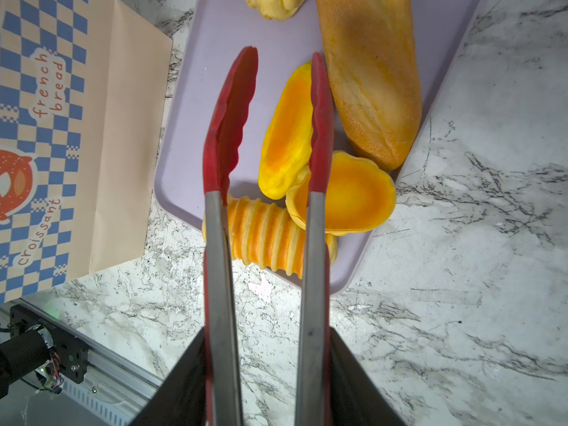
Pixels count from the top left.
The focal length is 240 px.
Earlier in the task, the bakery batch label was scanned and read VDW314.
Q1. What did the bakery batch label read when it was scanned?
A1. The batch label read VDW314.

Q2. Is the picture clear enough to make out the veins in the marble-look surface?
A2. Yes, the dark veins in the surface are clearly visible.

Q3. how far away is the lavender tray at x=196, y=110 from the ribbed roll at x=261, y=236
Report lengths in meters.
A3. 0.173 m

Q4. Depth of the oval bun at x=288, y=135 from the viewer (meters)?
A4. 0.218 m

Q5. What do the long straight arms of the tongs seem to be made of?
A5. They seem to be made of grey metal.

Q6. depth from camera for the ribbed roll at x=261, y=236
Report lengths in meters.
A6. 0.233 m

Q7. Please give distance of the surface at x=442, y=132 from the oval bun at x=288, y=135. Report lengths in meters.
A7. 0.142 m

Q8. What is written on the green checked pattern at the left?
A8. The checks are blue and white, not green.

